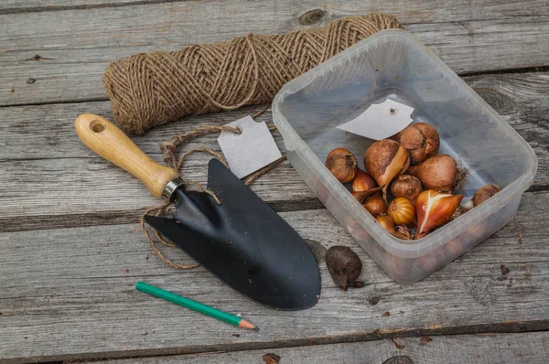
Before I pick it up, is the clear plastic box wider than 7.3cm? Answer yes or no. yes
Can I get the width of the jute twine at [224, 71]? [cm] 6.4
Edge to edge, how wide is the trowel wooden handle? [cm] 2.7
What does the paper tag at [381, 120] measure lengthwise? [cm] 7.3
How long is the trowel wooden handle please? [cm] 10.4
